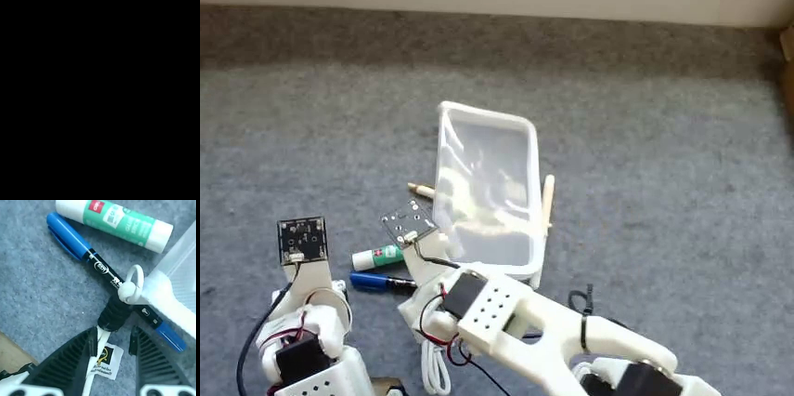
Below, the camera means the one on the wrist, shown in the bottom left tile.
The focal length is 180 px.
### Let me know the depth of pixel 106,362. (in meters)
Around 0.149 meters

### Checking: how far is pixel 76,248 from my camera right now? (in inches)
Around 5.5 inches

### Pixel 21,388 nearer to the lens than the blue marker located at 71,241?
Yes

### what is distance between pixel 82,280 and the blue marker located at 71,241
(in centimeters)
Around 3.1 centimeters

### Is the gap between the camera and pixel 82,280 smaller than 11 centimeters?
No

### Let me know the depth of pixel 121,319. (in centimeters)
Around 12.6 centimeters

